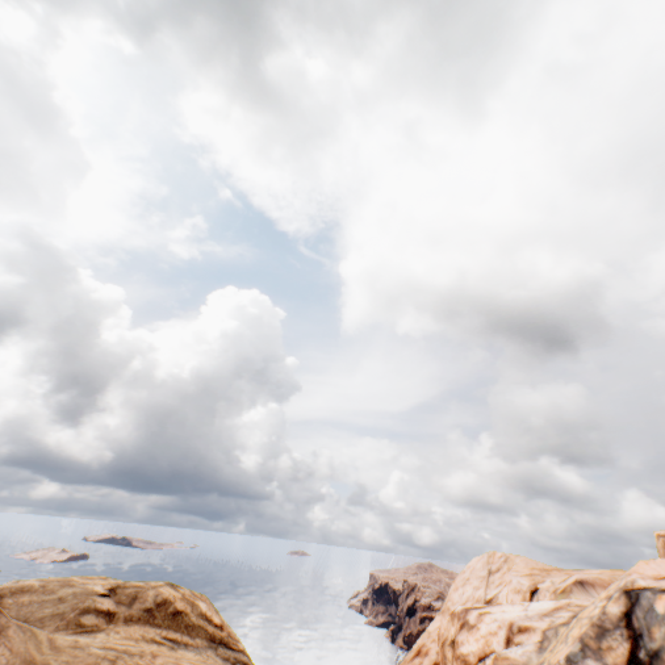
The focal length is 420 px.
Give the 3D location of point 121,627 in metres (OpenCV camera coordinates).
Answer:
(-4.07, 5.77, 9.03)

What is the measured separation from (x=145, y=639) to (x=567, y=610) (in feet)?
81.8

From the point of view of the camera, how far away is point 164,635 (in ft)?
29.9

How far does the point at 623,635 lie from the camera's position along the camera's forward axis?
57.4 ft

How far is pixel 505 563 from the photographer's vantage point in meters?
60.5

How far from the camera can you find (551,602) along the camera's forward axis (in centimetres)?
2550

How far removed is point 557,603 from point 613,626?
26.5ft

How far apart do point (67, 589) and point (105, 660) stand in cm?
412

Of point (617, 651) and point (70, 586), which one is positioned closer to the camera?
point (70, 586)

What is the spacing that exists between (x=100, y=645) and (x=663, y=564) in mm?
23737

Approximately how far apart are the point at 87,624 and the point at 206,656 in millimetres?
2431

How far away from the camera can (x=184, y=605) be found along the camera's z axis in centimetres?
1025

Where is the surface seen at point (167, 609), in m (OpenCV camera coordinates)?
(-3.52, 6.02, 9.95)

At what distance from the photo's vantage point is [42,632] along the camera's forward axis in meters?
7.41

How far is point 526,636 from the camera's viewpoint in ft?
78.1

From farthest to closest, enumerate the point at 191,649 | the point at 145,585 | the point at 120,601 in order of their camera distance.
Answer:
the point at 145,585 → the point at 120,601 → the point at 191,649

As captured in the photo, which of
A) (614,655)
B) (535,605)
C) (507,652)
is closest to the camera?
(614,655)

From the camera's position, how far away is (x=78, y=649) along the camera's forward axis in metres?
7.18

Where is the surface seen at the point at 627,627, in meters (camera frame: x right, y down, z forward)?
(12.47, 12.26, 17.56)

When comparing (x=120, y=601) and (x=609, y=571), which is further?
(x=609, y=571)

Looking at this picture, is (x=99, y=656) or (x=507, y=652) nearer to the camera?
(x=99, y=656)

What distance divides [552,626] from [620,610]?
6.41 m

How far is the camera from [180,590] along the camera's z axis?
10848mm
